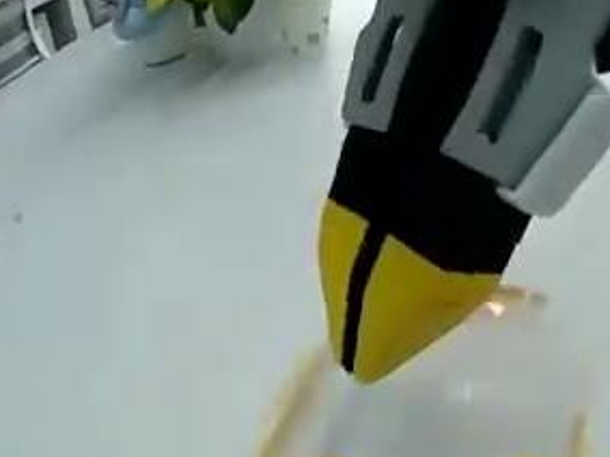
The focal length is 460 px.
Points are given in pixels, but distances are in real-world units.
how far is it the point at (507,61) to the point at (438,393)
About 0.187 m
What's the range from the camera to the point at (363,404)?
About 0.226 m
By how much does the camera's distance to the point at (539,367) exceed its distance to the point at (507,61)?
About 0.136 m
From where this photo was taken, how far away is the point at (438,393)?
About 0.223 m
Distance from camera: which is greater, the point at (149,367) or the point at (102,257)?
The point at (102,257)
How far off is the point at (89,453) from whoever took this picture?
About 0.224 m
